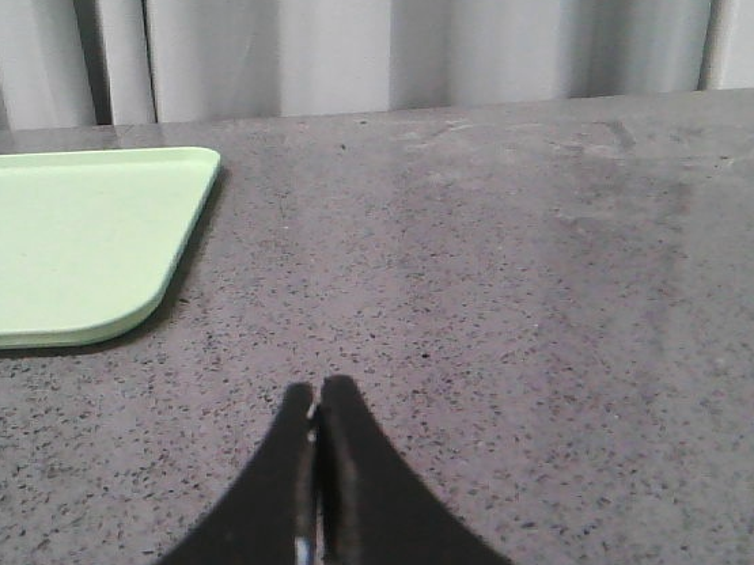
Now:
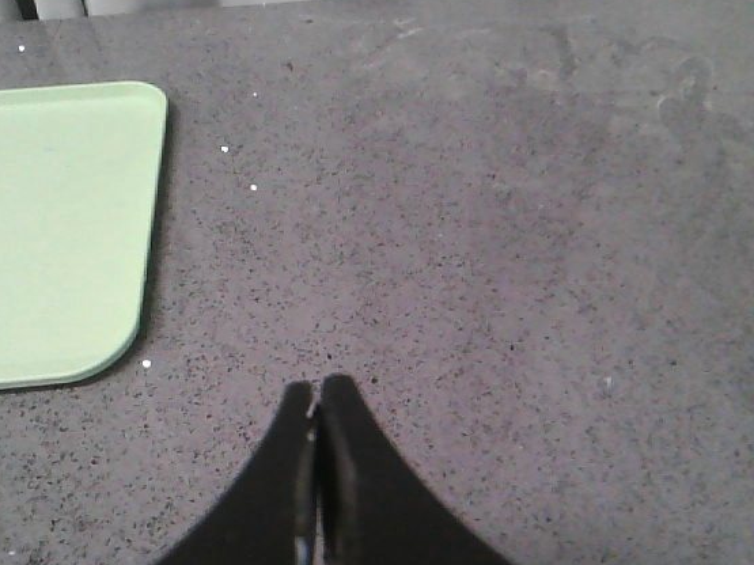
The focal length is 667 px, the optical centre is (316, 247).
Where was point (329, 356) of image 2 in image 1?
[372, 336]
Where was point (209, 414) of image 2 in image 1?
[227, 379]
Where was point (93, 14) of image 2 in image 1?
[162, 121]
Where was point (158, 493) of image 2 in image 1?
[152, 446]
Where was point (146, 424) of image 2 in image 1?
[151, 386]
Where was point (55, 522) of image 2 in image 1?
[20, 468]
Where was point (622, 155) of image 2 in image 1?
[699, 196]
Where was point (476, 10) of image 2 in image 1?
[527, 114]
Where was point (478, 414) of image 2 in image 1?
[557, 386]
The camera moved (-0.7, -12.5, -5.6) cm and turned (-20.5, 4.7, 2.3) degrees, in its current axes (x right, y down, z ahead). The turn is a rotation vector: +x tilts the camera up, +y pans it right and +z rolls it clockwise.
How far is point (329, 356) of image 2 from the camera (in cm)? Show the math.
Same point in image 1: (372, 336)
Lens distortion: small
Without the rotation = (372, 336) rotated by (20.5, -4.7, -2.3) degrees = (316, 93)
Disparity in y = 93 - 356 = -263 px
Pixels from centre = 93 - 247 = -154 px
Depth = (focal length * move down - pixels from centre * move ahead) / disparity = (667 * (-12.5) - (-154) * (-5.6)) / (-263) = (-8337.5 - 862.4) / (-263) = -9199.9 / (-263) = 35.0 cm
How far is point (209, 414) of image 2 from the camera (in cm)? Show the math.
Same point in image 1: (227, 379)
Lens distortion: small
Without the rotation = (227, 379) rotated by (20.5, -4.7, -2.3) degrees = (171, 142)
Disparity in y = 142 - 414 = -272 px
Pixels from centre = 142 - 247 = -105 px
Depth = (focal length * move down - pixels from centre * move ahead) / disparity = (667 * (-12.5) - (-105) * (-5.6)) / (-272) = (-8337.5 - 588) / (-272) = -8925.5 / (-272) = 32.8 cm
